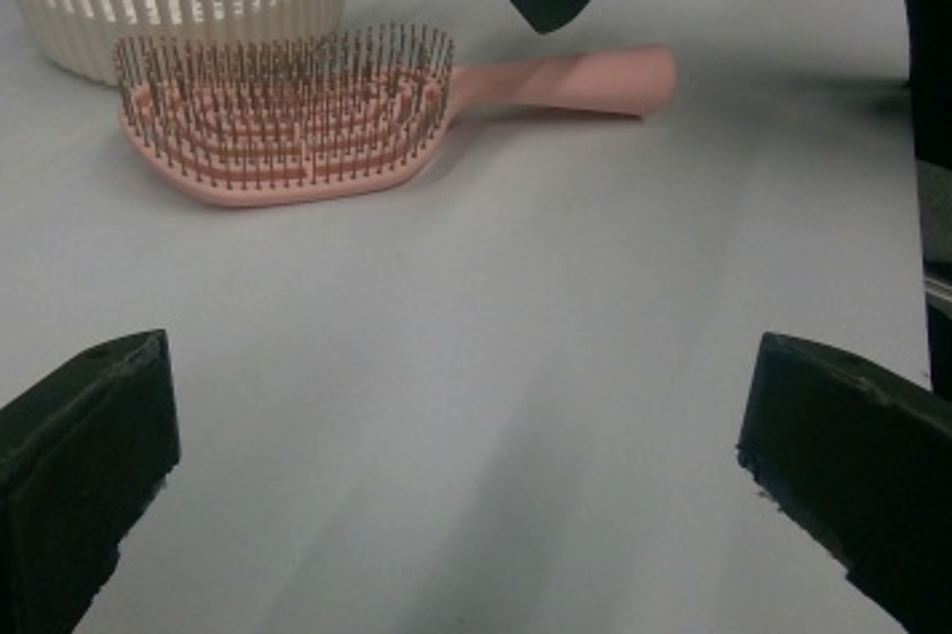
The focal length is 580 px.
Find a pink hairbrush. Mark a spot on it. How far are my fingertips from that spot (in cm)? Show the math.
Where the fingertips would meet: pixel (456, 351), depth ≈ 11.4 cm
Pink hairbrush: pixel (282, 121), depth ≈ 21.9 cm
Forward = object depth - fingertip depth = 21.9 - 11.4 = 10.5 cm
Right of the fingertips ≈ -5.7 cm
Down from the fingertips ≈ -8.0 cm
Total distance = √(forward² + right² + down²) = √(10.5² + (-5.7)² + (-8.0)²) = 14.4 cm
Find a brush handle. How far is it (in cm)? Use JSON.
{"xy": [616, 81], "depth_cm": 24.5}
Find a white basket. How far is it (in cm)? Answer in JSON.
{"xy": [78, 22], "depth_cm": 21.3}
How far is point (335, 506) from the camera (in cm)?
14.3
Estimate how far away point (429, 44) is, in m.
0.29
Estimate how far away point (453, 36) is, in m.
0.30
